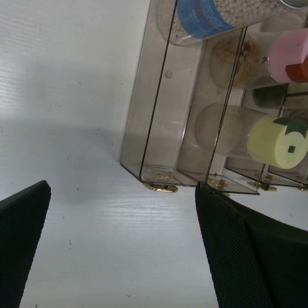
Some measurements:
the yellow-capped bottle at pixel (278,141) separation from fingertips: 16.0 centimetres
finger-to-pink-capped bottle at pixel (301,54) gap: 19.1 centimetres
